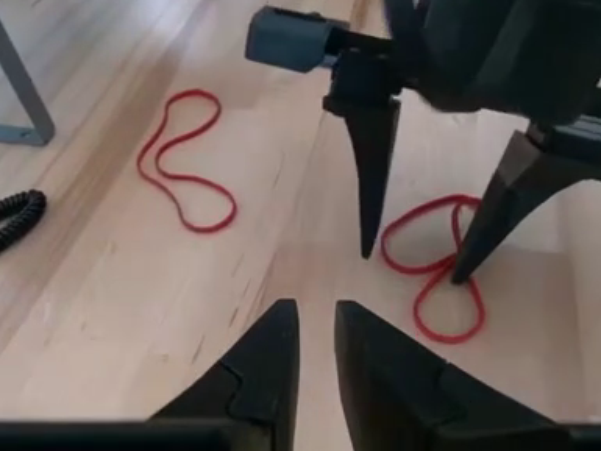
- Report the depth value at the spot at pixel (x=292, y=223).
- Approx. 26.9 cm.
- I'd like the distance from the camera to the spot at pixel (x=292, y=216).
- Approx. 27.3 cm.
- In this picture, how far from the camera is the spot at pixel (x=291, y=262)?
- Approx. 25.2 cm.
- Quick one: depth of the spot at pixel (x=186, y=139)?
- Approx. 32.0 cm.
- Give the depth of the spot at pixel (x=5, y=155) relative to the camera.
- Approx. 32.4 cm.
